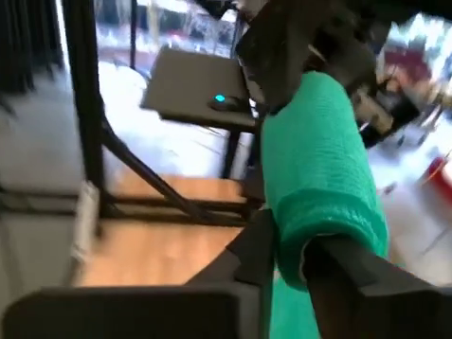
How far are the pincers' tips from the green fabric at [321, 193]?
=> 0.9 in
